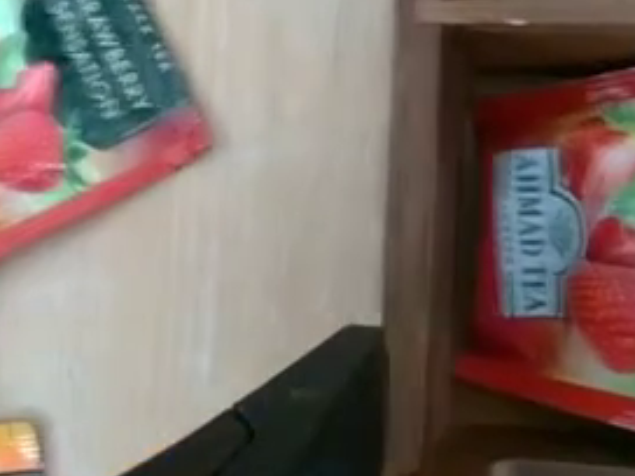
Of the point at 407,402 and the point at 358,29, the more remote from the camera is the point at 358,29.
The depth of the point at 407,82 is twelve centimetres.
The distance from the camera to the point at 208,372 is eighteen centimetres.
Along the camera's viewing axis, the point at 1,169 is nineteen centimetres out.
The z-distance from the camera to the point at 99,96 is nineteen centimetres.
The camera sees the point at 274,358 at a depth of eighteen centimetres.
